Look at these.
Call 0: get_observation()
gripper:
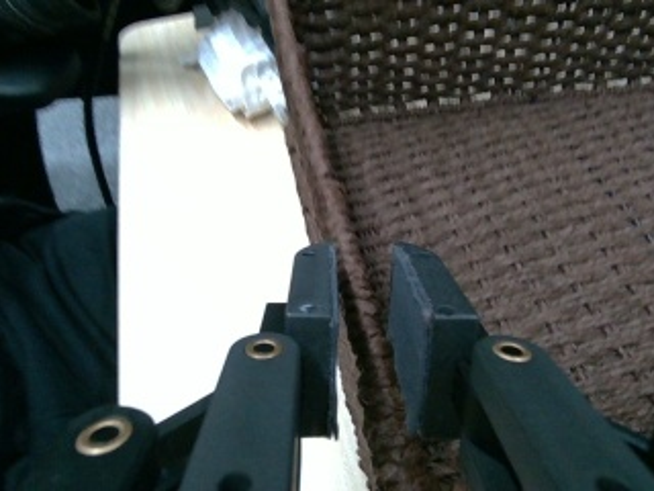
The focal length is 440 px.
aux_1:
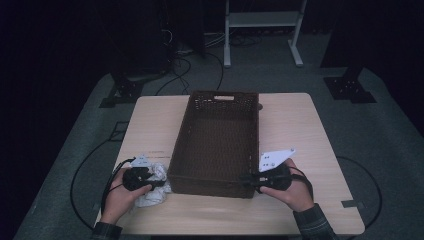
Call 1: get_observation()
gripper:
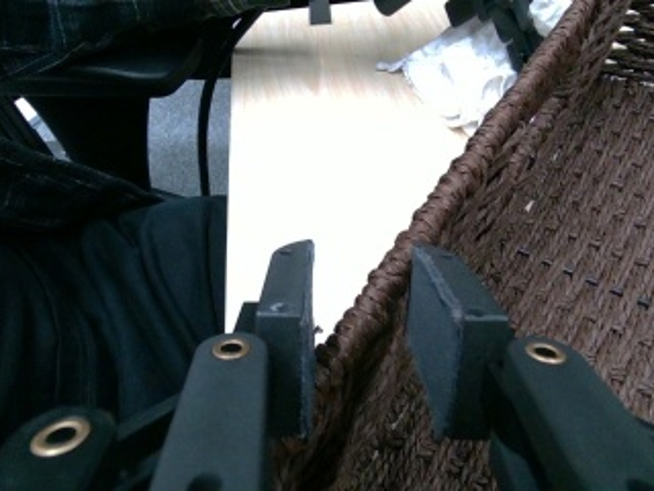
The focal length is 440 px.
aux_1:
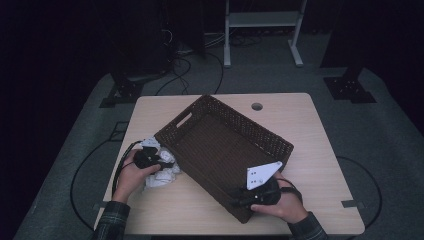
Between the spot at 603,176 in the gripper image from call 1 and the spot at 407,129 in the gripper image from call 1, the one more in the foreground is the spot at 603,176 in the gripper image from call 1.
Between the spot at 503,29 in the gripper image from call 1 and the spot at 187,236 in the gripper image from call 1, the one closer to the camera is the spot at 503,29 in the gripper image from call 1.
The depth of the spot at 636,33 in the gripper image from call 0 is 25.5 centimetres.
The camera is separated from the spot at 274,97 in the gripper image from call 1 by 35.1 centimetres.
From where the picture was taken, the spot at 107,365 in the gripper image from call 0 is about 30.1 centimetres away.
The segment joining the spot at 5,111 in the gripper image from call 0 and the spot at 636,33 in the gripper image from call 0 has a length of 42.8 centimetres.
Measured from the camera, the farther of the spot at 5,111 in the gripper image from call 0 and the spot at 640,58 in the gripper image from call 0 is the spot at 5,111 in the gripper image from call 0.
